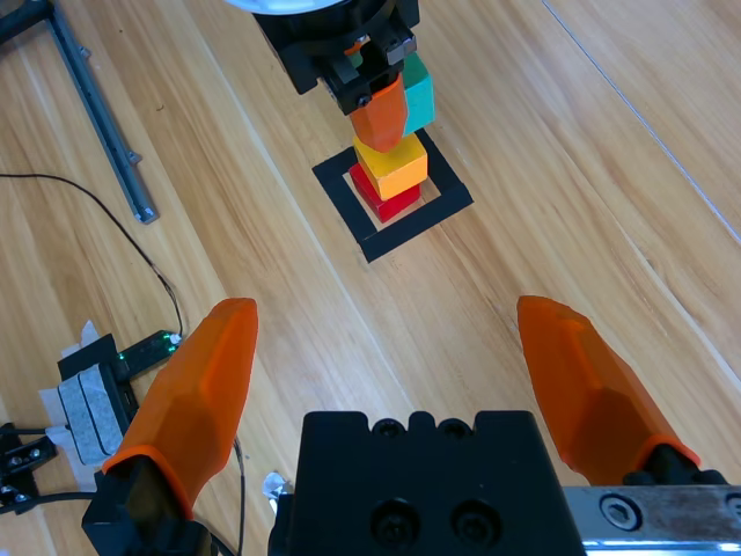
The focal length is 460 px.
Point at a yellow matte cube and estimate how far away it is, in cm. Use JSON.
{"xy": [395, 170], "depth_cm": 30.6}
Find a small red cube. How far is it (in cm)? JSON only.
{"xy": [384, 209], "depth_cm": 37.2}
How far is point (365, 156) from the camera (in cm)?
31.1
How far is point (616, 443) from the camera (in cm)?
9.8
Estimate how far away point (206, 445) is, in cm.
9.9
